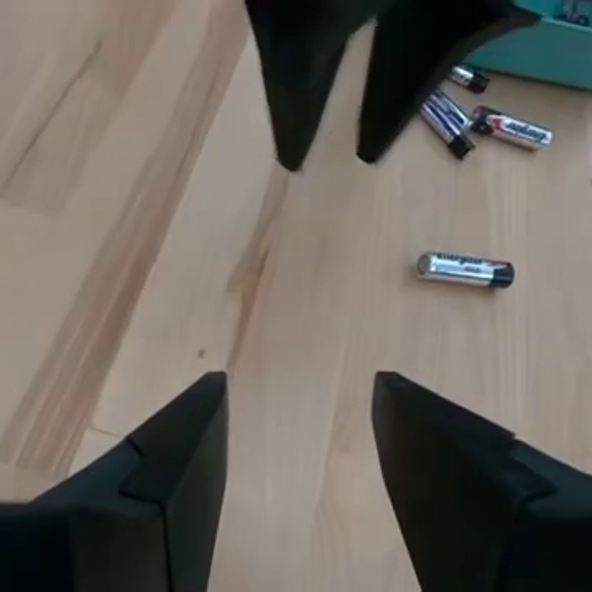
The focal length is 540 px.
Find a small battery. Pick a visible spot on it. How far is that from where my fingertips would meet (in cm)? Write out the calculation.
Where the fingertips would meet: at (305, 389), depth ≈ 10.9 cm
Small battery: at (441, 265), depth ≈ 26.8 cm
Forward = object depth − fingertip depth = 26.8 − 10.9 = 15.9 cm
Right of the fingertips ≈ 8.4 cm
Down from the fingertips ≈ -3.5 cm
Total distance = √(forward² + right² + down²) = √(15.9² + 8.4² + (-3.5)²) = 18.3 cm
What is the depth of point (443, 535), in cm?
7.6
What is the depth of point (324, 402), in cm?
23.1
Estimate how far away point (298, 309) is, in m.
0.247
